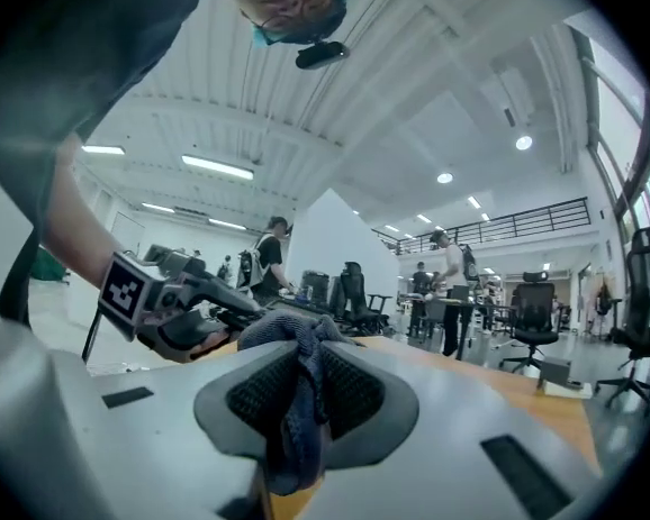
Q: What is the distance between the camera and pixel <286, 118> in meters? Answer in JSON.
A: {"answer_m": 1.67}
Q: From where this photo was taken, how far away is pixel <422, 357> in meters? Answer in JSON.
A: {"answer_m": 0.65}
Q: Camera-to-pixel <436, 319> range in meters? Answer in JSON.
A: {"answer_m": 2.26}
Q: Please tell me the depth of pixel <336, 242> as seen from the camera. I need it in meters. Answer in JSON.
A: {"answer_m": 4.01}
Q: Can you tell how far pixel <306, 142> is from the camera in meters? Answer in JSON.
A: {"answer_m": 1.85}
Q: Which is closer to the camera if you compare pixel <350, 293> and pixel <206, 181>? Answer in JSON.
A: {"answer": "pixel <350, 293>"}
